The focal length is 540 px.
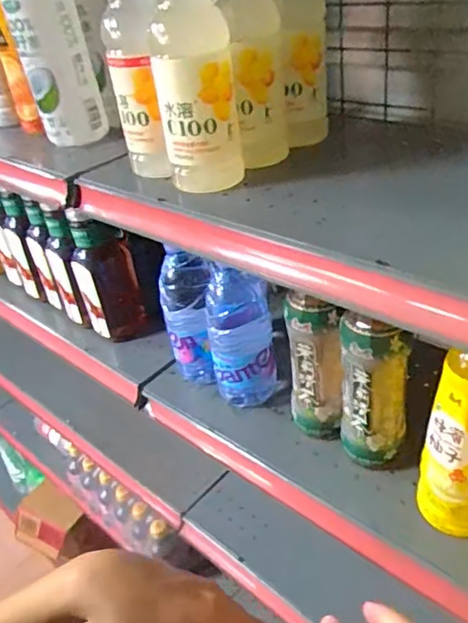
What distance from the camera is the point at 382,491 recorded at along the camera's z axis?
1.722ft

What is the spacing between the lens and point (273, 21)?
452 millimetres

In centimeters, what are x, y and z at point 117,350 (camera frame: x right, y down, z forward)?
(-16.4, 5.5, 78.0)

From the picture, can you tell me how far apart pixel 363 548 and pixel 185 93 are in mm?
432

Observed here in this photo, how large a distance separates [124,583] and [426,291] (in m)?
0.285

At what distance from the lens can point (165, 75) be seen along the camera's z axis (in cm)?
42.2

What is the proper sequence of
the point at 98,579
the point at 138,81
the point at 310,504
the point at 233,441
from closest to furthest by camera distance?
the point at 98,579 < the point at 138,81 < the point at 310,504 < the point at 233,441

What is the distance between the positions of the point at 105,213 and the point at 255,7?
21.7cm

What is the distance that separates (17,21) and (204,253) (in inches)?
13.44

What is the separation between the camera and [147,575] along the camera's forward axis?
388 millimetres

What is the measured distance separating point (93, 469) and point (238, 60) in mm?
991

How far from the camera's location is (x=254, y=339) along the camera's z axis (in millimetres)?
628

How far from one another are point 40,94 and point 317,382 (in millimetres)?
433

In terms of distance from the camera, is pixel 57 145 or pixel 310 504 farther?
pixel 57 145

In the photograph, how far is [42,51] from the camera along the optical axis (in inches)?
22.25

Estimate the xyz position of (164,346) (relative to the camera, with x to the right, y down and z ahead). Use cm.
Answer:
(-9.7, 4.9, 77.4)

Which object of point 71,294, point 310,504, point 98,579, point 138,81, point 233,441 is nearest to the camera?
point 98,579

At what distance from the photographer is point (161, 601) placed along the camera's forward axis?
0.382 m

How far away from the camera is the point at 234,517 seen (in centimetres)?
84.2

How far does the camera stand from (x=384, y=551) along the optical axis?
491mm

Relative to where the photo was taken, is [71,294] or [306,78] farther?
[71,294]

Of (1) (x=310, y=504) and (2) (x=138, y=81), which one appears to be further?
(1) (x=310, y=504)

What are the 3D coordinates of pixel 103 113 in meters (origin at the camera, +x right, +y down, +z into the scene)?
(-0.150, -0.229, 0.632)
